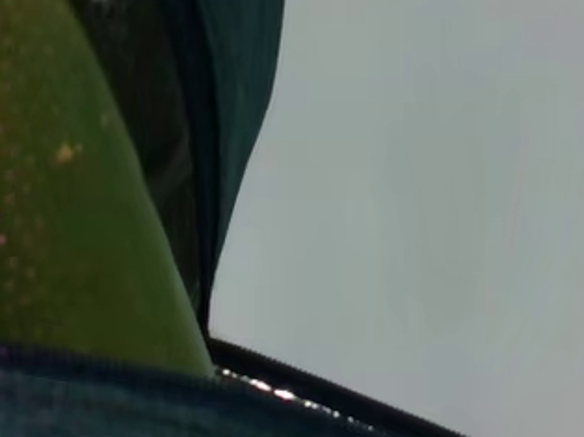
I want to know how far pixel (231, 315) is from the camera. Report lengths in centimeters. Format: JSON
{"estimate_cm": 57.8}
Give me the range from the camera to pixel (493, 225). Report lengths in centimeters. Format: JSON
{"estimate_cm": 44.7}
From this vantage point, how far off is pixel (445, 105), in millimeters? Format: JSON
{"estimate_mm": 462}
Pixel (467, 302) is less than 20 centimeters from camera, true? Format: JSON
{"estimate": false}
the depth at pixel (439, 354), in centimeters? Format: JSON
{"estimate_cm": 47.3}
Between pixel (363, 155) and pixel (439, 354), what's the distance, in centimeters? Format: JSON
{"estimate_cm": 9.5}
